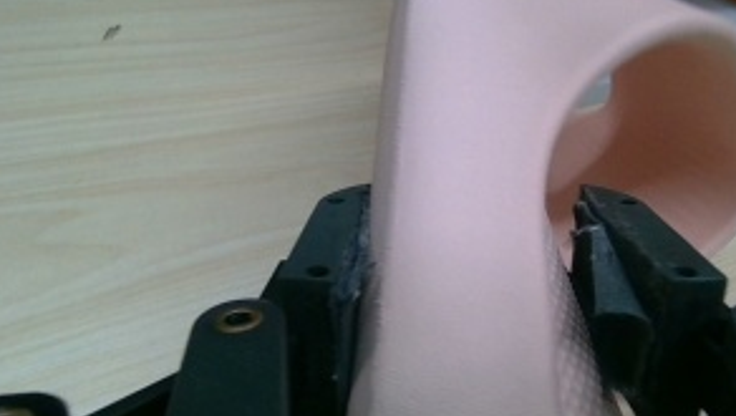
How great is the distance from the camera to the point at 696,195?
6.59 inches

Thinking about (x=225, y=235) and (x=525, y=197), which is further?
(x=225, y=235)

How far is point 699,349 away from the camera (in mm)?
69

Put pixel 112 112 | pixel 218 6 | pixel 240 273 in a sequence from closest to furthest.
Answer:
pixel 240 273 → pixel 112 112 → pixel 218 6

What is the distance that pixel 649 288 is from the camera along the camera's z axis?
7.3 cm

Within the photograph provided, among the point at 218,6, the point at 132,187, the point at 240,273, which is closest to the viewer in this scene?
the point at 240,273

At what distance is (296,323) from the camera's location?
76mm

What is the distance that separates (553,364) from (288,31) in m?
0.264

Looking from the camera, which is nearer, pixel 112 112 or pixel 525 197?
pixel 525 197

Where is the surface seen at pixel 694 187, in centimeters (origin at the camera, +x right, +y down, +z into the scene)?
(10.7, -0.7, 16.8)

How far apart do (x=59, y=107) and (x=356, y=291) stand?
200 millimetres

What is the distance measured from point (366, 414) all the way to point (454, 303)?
0.76 inches

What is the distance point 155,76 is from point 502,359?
0.229 meters

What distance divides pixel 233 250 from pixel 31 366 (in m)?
0.061

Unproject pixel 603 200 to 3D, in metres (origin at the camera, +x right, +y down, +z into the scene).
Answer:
(0.044, -0.001, 0.098)

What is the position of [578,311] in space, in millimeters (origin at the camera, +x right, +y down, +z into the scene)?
(33, 16, 83)

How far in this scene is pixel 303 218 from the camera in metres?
0.199

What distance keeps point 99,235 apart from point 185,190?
0.032 meters

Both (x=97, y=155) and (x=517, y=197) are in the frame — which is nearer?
(x=517, y=197)

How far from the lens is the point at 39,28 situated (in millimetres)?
277

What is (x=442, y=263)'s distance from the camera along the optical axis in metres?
0.082

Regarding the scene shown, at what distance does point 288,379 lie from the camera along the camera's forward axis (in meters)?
0.064

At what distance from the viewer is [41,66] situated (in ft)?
0.833
